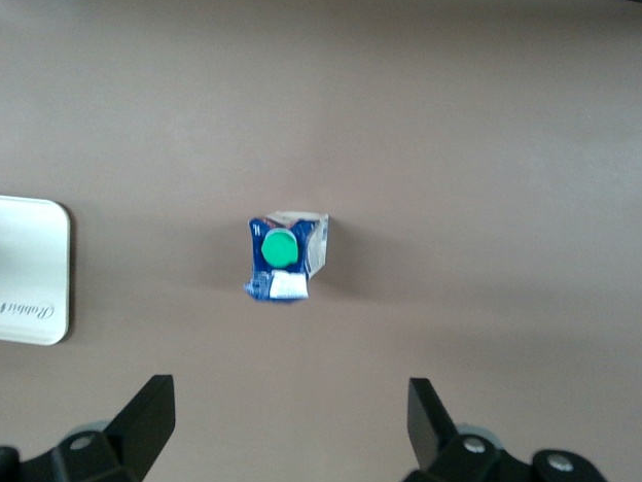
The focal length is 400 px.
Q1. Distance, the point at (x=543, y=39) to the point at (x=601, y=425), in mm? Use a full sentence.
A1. Going straight from the point at (x=543, y=39) to the point at (x=601, y=425) covers 535 mm.

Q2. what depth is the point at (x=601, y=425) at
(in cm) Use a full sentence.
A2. The distance between the lens and the point at (x=601, y=425) is 55.8 cm.

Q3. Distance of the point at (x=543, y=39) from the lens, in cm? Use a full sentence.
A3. Along the camera's viewing axis, the point at (x=543, y=39) is 50.8 cm out.

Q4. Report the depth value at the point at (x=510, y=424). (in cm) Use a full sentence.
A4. The depth of the point at (x=510, y=424) is 56.9 cm.

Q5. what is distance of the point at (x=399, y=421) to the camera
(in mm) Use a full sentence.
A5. The depth of the point at (x=399, y=421) is 582 mm.

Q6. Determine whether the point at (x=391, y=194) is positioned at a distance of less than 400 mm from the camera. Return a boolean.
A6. false

